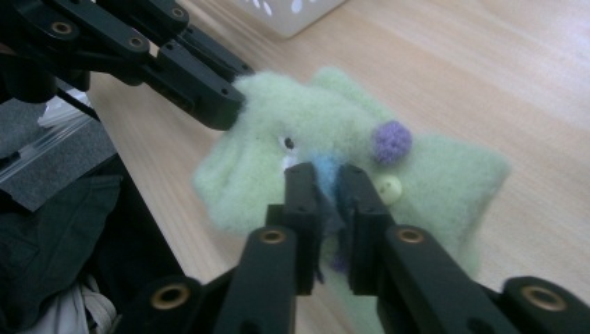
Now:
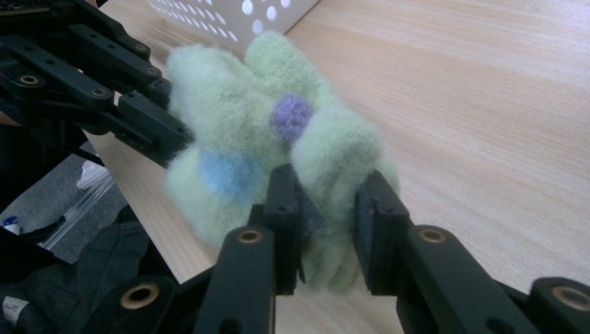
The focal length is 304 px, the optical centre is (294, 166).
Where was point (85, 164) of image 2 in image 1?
[50, 101]
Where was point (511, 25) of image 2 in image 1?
[556, 67]
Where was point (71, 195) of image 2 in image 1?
[30, 131]
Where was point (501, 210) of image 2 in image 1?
[525, 252]
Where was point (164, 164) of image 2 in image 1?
moved
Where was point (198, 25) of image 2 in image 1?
out of view
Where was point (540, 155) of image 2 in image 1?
[569, 204]
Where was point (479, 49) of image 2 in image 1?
[522, 84]
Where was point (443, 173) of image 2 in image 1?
hidden
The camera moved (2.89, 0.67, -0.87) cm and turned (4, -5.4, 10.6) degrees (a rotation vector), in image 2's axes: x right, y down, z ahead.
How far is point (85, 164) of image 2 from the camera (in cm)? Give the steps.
In image 1: (50, 101)
Lens distortion: small
Without the rotation = (50, 101) rotated by (-4, 5.4, -10.6) degrees = (90, 166)
Disparity in x = 90 - 85 = 5 px, too small to triangulate
Estimated depth ≈ 139.2 cm
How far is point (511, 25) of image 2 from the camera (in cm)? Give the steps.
In image 1: (556, 67)
Lens distortion: small
Without the rotation = (556, 67) rotated by (-4, 5.4, -10.6) degrees = (579, 31)
Disparity in x = 579 - 511 = 68 px
Pixels from centre = 579 - 294 = 285 px
Depth = (focal length × move right - pixels from centre × move ahead) / disparity = (304 × 2.89 - 285 × (-0.87)) / 68 = (878.56 - (-247.95)) / 68 = 1126.51 / 68 = 16.6 cm
